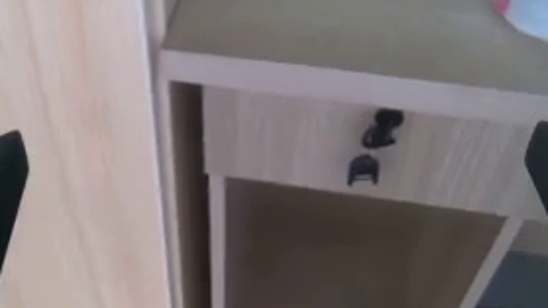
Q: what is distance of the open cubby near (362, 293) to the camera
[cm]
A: Approx. 98.6 cm
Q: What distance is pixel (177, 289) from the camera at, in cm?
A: Approx. 70.5 cm
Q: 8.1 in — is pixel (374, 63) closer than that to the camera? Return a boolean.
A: False
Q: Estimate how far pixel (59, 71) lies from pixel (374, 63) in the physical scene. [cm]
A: Approx. 23.7 cm
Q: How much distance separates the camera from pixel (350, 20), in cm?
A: Approx. 50.2 cm
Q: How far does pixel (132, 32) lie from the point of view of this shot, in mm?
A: Approx. 455 mm
